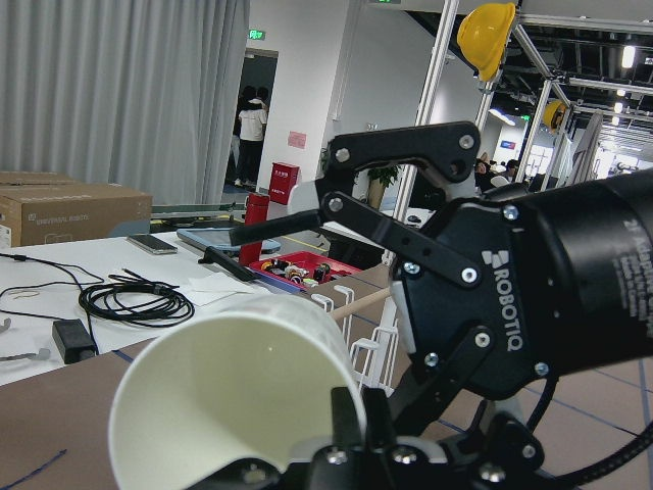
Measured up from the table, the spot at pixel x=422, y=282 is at 33.3 cm.
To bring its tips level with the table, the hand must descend 29.3 cm.
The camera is 38.5 cm above the table.
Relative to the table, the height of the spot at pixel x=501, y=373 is 30.6 cm.
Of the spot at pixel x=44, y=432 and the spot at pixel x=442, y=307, the spot at pixel x=44, y=432 is lower.
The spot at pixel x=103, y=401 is 0.0 cm above the table.
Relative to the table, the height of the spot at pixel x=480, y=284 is 33.7 cm.
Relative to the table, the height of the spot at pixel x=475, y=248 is 35.0 cm.
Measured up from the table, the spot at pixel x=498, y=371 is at 30.6 cm.
